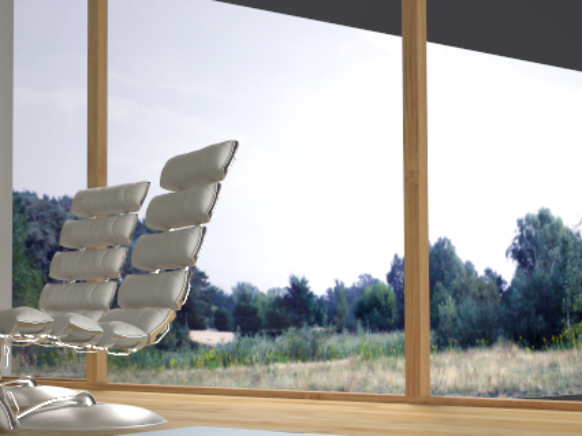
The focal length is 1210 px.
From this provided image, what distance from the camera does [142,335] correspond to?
13.0 ft

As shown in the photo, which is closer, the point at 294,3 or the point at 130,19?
the point at 294,3

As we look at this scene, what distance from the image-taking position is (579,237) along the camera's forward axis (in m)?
4.57

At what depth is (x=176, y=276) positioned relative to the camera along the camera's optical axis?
13.3 feet

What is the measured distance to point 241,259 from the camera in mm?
5558

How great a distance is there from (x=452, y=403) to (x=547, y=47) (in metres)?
1.45

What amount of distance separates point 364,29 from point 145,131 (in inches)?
52.3

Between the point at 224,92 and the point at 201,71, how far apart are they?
0.60 ft

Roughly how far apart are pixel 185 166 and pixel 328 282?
1.13 metres

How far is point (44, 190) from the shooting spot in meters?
20.9

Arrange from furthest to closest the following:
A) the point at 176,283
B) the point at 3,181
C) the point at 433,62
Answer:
the point at 3,181, the point at 433,62, the point at 176,283

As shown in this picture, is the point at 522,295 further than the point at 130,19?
No

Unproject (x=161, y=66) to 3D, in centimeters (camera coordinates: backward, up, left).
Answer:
(-593, 74, 63)

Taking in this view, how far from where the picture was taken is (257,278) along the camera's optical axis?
216 inches

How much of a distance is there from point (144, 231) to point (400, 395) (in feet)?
5.44

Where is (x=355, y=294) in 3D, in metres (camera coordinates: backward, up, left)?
(-5.17, -0.33, -0.28)

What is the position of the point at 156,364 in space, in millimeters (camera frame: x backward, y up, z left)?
(-5840, -707, 650)

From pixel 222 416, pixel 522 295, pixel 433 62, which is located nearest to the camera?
pixel 222 416

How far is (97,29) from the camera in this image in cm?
619

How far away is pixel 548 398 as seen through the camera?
4604 mm

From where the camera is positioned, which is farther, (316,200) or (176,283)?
(316,200)

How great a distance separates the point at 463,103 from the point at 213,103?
134 cm

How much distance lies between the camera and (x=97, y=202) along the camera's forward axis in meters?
5.57
